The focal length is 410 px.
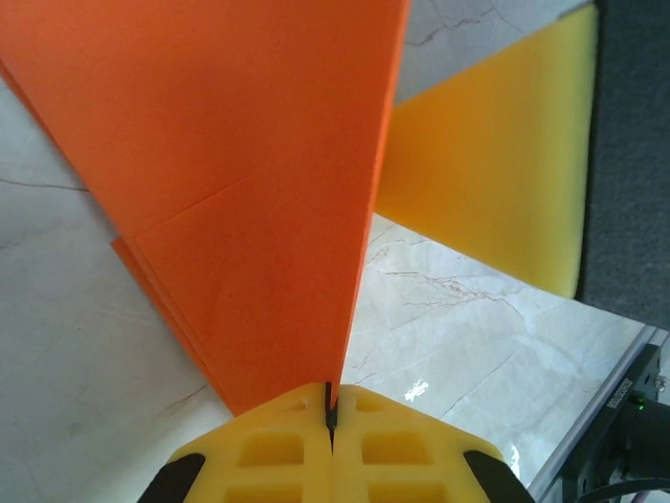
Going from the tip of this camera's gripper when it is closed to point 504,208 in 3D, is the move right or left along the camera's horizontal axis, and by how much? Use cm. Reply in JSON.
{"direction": "right", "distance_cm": 2.3}

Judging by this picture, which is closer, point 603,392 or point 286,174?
point 286,174

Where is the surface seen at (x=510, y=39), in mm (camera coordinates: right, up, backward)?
(76, 90, -171)

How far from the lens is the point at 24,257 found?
73 mm

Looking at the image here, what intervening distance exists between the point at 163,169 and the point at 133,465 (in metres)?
0.065

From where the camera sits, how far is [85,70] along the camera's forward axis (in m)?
0.075

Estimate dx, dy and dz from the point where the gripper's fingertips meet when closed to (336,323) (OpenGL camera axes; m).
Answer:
(0.001, 0.018, -0.007)

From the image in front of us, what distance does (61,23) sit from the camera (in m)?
0.072

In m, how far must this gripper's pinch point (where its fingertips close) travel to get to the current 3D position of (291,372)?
0.013

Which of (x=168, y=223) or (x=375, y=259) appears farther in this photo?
(x=375, y=259)

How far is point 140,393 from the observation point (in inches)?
3.50

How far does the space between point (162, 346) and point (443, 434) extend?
0.061 meters

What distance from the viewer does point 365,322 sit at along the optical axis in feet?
0.435

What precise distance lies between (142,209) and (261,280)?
2.9 centimetres

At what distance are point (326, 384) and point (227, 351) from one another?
0.079ft

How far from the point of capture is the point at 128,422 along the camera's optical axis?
0.288 feet

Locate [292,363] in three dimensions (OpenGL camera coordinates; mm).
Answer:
(-9, -26, -98)

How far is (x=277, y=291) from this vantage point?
0.095 m

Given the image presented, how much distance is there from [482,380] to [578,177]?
6.23 inches

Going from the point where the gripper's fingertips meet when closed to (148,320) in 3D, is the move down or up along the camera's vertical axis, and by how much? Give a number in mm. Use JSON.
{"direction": "up", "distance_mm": 21}

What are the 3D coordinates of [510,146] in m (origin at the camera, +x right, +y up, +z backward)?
(0.023, 0.014, -0.052)

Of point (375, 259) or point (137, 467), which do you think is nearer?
point (137, 467)

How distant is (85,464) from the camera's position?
8.3 centimetres

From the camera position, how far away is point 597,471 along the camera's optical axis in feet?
0.990

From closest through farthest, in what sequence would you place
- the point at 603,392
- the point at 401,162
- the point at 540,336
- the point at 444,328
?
the point at 401,162 < the point at 444,328 < the point at 540,336 < the point at 603,392

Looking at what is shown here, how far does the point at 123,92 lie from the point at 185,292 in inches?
1.65

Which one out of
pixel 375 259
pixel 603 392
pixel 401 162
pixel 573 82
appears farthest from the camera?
pixel 603 392
